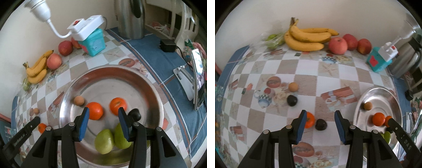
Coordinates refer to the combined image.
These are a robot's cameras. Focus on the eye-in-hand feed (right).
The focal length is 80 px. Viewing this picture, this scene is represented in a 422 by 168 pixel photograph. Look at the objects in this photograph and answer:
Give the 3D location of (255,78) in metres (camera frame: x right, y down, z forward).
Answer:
(-0.228, -0.045, 0.212)

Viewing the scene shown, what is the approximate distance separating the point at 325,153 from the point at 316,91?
0.532ft

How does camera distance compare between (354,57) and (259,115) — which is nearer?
(259,115)

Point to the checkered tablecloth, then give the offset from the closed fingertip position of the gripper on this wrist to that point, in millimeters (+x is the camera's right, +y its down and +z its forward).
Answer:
(308, 67), offset (-36, -109, 110)

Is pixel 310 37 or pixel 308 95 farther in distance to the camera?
pixel 310 37

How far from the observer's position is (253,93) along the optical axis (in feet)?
0.624

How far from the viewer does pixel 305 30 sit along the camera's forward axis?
0.806 feet

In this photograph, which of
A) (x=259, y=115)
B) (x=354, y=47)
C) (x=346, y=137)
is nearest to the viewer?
(x=346, y=137)

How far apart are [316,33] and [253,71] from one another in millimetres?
274

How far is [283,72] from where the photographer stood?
0.227 meters

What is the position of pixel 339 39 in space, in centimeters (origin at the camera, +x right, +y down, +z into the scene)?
(7.1, -18.9, 24.3)

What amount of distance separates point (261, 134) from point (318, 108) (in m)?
0.148

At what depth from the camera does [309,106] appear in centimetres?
19.4

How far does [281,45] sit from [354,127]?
398 mm

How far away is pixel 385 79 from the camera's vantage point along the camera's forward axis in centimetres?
26.3

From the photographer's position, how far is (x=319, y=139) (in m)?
0.162

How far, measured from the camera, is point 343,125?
0.270ft

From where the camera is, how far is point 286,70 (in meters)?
0.231
